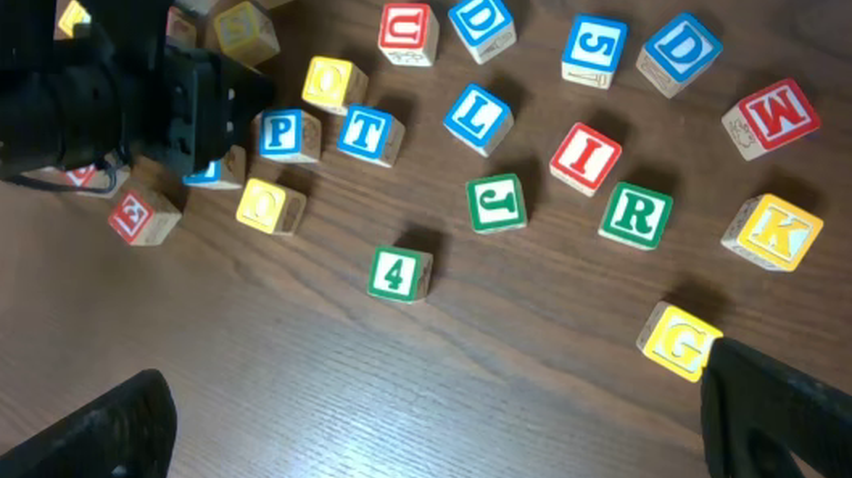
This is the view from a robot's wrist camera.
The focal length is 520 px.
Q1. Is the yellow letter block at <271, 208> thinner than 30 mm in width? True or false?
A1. false

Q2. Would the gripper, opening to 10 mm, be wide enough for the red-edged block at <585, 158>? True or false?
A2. false

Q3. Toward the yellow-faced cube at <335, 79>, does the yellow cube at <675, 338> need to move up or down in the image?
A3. up

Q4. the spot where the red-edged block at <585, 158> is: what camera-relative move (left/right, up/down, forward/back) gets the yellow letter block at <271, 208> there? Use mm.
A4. right 189, up 28 and back 49

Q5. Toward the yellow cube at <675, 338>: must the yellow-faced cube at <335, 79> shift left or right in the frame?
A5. right

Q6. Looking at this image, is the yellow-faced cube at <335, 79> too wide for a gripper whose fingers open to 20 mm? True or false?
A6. true

